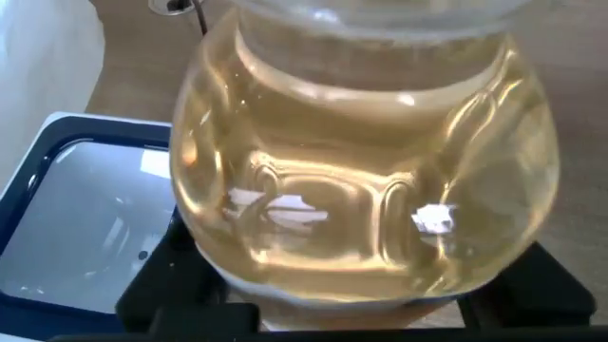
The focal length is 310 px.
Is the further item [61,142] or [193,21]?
[193,21]

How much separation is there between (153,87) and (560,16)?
0.381m

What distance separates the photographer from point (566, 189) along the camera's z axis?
197 millimetres

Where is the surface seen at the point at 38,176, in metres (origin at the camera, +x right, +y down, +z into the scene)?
(-0.114, 0.004, 0.135)

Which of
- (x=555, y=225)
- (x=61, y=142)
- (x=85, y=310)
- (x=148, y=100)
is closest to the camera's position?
(x=85, y=310)

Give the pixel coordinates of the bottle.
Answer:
(361, 180)

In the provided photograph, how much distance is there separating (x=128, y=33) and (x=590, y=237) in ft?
1.255

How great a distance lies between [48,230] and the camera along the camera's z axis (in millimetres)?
125

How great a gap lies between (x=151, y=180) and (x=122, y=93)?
0.152 m

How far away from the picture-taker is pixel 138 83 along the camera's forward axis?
254mm

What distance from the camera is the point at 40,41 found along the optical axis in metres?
0.171

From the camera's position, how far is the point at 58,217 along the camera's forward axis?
0.420ft

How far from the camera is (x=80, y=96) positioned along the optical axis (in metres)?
0.211

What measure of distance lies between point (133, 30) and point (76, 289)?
0.260m

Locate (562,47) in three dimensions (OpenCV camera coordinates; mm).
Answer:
(230, -104, 275)

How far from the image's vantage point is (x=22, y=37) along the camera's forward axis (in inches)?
6.34

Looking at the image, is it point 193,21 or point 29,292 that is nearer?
point 29,292

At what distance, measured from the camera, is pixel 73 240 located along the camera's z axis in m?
0.123
